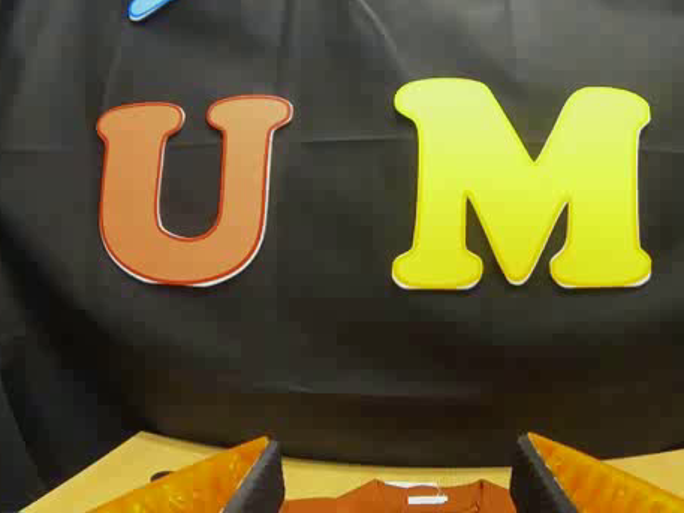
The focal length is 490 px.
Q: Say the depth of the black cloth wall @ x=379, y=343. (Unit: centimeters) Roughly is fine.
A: roughly 61 centimeters
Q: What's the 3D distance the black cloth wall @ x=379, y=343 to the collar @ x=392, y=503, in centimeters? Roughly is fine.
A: roughly 26 centimeters
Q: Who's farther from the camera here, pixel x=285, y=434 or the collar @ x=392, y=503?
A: pixel x=285, y=434
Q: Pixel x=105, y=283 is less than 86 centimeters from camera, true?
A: yes
